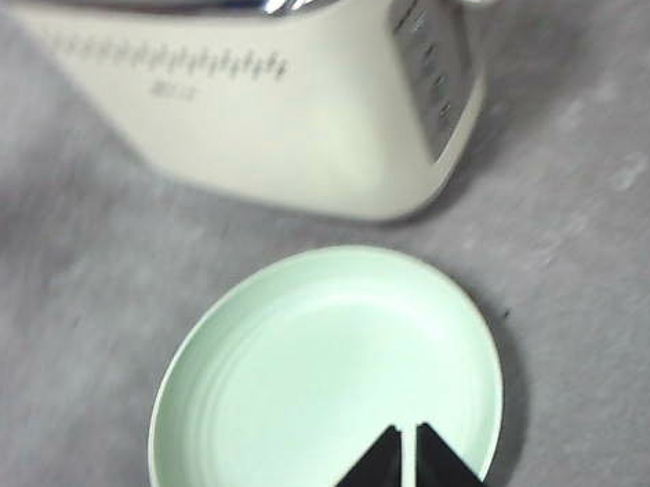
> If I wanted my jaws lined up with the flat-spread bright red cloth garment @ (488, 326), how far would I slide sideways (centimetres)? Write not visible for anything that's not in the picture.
not visible
